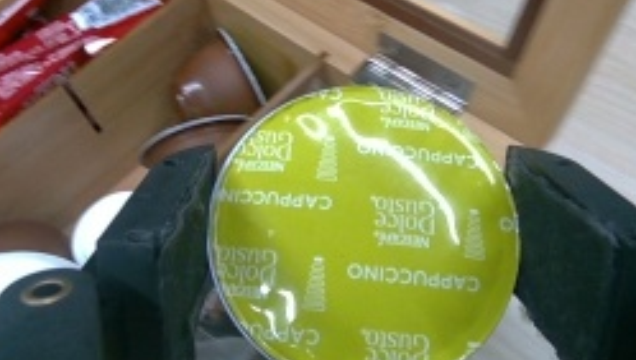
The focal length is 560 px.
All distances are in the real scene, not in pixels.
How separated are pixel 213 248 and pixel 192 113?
0.153m

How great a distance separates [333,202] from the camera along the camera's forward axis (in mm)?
83

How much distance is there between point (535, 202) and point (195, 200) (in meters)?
0.050

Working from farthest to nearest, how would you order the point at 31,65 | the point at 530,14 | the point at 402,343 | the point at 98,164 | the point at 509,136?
the point at 98,164
the point at 31,65
the point at 509,136
the point at 530,14
the point at 402,343

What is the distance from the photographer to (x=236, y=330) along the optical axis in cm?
16.9

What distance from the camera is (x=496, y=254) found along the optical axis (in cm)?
8.2

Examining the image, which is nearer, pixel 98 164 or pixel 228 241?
pixel 228 241

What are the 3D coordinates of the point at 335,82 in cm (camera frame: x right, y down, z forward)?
(0.6, -3.5, 19.8)

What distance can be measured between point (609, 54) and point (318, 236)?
0.256m

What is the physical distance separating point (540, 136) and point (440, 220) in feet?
0.339

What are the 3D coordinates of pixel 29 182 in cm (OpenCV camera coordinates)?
(-11.4, 0.1, 21.7)

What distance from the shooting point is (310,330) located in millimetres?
81

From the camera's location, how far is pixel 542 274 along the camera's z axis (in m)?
0.083

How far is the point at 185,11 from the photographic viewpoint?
22.7 centimetres

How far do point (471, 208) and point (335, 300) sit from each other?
2.4 cm

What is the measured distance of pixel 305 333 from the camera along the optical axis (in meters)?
0.081

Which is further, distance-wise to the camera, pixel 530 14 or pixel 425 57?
pixel 425 57

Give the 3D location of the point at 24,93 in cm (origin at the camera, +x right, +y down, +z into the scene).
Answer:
(-11.0, -3.3, 20.4)

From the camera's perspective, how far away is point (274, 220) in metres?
0.083

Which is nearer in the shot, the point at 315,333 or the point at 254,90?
the point at 315,333

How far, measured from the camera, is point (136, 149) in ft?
0.822

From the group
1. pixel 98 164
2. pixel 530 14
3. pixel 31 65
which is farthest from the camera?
pixel 98 164

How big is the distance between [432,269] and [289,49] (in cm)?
14.4
